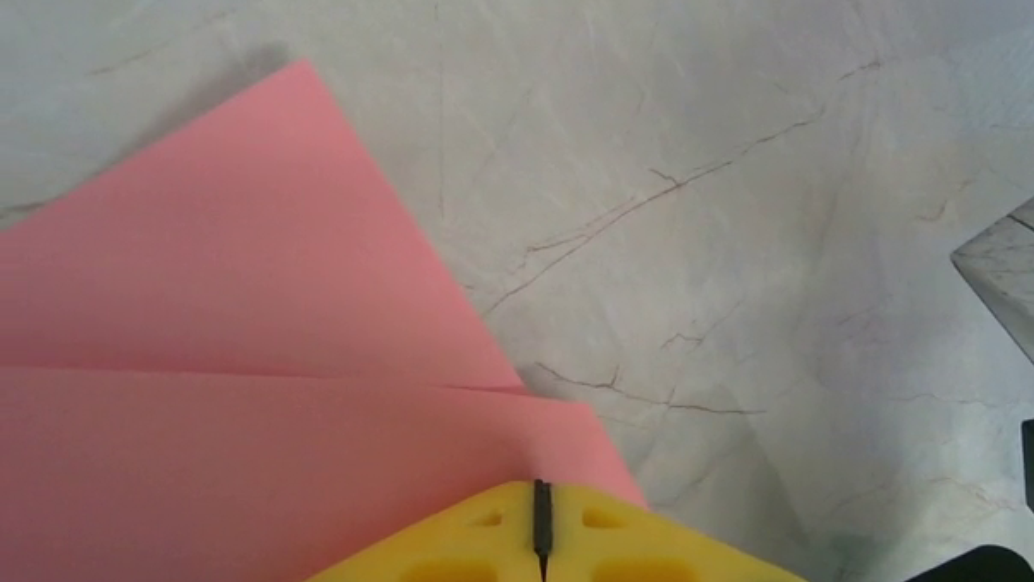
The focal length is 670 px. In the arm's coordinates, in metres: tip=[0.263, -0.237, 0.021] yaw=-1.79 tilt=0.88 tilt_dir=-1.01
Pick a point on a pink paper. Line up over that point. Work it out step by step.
Pink paper: at (252, 249)
Where the gripper would land: (518, 516)
Gap right in the picture ≈ -0.039 m
Gap up in the picture ≈ 0.035 m
Picture right, in the arm's axes = (cos(yaw), sin(yaw)) = (cos(-1.79), sin(-1.79)) = (-0.217, -0.976)
Picture up, in the arm's axes = (-sin(yaw), cos(yaw)) = (0.976, -0.217)
Move = gap right * picture right + gap up * picture up = -0.039 * (-0.217, -0.976) + 0.035 * (0.976, -0.217) = (0.043, 0.030) m
New position = tip + move = (0.263, -0.237) + (0.043, 0.030) = (0.306, -0.207) m
Distance to move = sqrt(0.043^2 + 0.030^2) = 0.052 m
Lined up before moving (within 0.02 m)? 0.052 >= 0.02, so no
